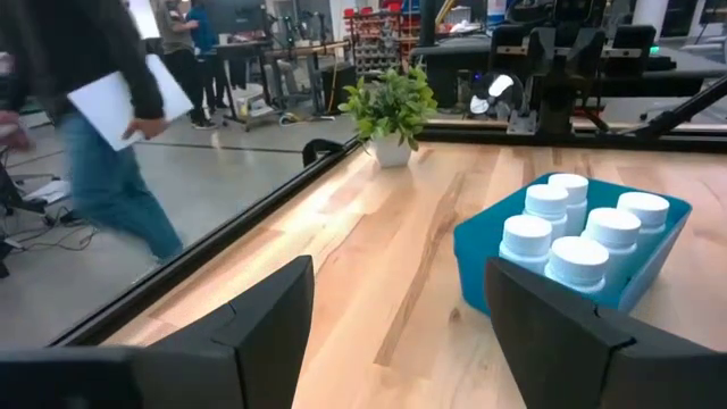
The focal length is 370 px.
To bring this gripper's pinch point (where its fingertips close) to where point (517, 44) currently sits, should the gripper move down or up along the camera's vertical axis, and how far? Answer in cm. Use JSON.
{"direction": "up", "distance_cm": 24.8}

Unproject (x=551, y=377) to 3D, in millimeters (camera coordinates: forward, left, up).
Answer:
(74, -38, -34)

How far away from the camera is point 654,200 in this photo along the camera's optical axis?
292 mm

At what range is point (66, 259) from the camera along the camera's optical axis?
213.1 centimetres

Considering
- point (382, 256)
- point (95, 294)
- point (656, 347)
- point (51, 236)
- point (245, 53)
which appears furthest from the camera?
point (245, 53)

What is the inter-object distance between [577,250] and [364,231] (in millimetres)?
264

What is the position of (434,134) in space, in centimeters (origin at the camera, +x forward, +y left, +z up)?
(75.8, -14.0, 15.3)

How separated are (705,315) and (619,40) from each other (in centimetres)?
34.0

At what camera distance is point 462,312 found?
323 mm

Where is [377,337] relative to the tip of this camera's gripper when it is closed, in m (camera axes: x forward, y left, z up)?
(0.197, 0.001, -0.088)

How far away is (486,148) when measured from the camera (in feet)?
2.281

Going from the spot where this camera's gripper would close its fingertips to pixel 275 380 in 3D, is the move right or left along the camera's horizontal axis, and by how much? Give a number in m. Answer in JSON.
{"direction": "left", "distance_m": 0.029}

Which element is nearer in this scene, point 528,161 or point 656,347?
point 656,347

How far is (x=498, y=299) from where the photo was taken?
0.317ft

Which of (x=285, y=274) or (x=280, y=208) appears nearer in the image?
(x=285, y=274)

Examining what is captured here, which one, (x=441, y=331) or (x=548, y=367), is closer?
(x=548, y=367)

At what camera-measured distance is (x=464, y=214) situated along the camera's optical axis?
47.3cm

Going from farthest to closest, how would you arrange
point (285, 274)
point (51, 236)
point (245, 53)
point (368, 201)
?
1. point (245, 53)
2. point (51, 236)
3. point (368, 201)
4. point (285, 274)

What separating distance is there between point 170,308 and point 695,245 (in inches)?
20.78

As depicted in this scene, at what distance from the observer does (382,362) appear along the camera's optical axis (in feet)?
0.931

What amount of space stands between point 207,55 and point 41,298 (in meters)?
3.244

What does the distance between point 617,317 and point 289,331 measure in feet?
0.218

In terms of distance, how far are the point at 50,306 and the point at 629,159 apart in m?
2.336

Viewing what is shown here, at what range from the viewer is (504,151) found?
667mm

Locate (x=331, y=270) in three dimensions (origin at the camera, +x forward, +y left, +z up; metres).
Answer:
(0.395, 0.038, -0.066)

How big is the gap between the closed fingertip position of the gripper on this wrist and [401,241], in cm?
32.2

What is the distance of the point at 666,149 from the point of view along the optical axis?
2.013ft
